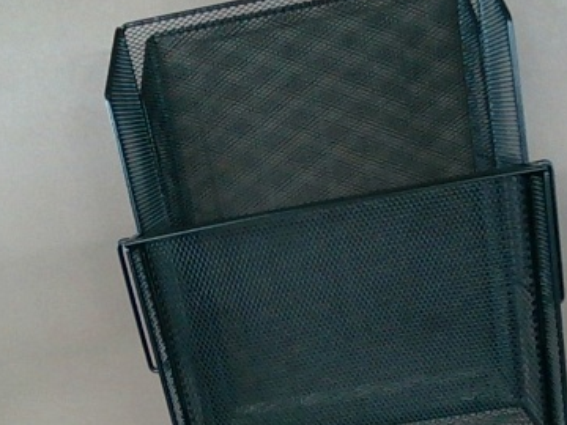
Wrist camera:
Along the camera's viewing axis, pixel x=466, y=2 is 18 inches out.
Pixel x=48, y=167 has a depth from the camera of 20 inches.
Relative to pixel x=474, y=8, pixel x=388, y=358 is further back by 3 inches.
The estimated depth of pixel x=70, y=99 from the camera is 20 inches.
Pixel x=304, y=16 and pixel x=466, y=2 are 5 inches apart.
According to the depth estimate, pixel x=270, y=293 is 20 inches from the camera.
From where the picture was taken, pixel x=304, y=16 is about 19 inches away.
